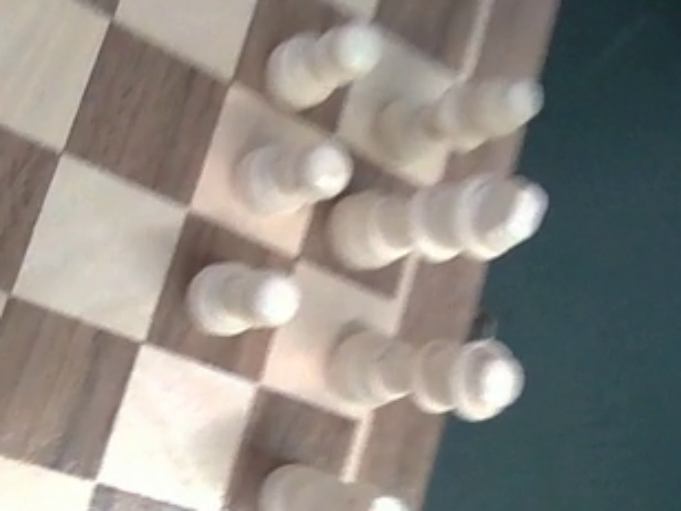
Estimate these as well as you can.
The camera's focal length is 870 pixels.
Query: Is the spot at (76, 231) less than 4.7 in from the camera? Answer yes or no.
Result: No
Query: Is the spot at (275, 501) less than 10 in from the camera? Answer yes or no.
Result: Yes
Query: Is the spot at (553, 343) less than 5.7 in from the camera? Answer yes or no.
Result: No
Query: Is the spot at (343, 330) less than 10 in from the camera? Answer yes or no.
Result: Yes
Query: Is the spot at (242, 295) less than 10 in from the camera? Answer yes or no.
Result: Yes
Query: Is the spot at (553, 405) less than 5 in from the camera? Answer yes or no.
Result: No
